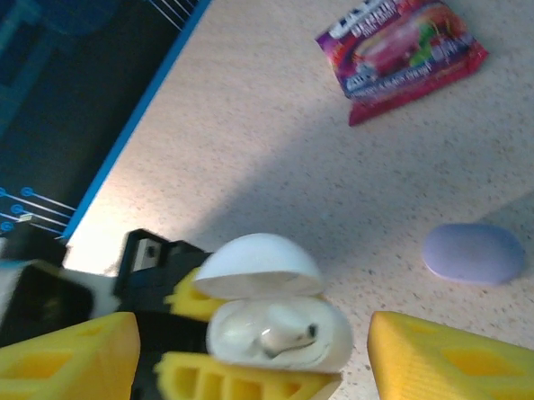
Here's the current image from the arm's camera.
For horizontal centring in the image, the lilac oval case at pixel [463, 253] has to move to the left.
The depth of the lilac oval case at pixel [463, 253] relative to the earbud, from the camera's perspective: farther.
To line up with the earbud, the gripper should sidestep right.
